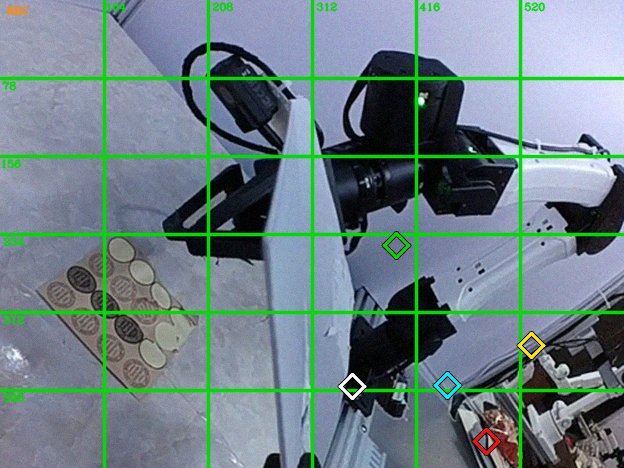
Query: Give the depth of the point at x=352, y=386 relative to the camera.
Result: 53.3 centimeters
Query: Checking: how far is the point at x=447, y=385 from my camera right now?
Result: 81.4 centimeters
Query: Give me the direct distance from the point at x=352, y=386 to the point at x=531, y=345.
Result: 41.9 centimeters
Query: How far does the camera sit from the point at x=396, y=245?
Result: 78.3 centimeters
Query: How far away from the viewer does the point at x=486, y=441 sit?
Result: 75.6 centimeters
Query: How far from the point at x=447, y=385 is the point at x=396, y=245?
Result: 30.3 centimeters
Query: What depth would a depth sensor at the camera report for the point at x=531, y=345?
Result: 74.4 centimeters
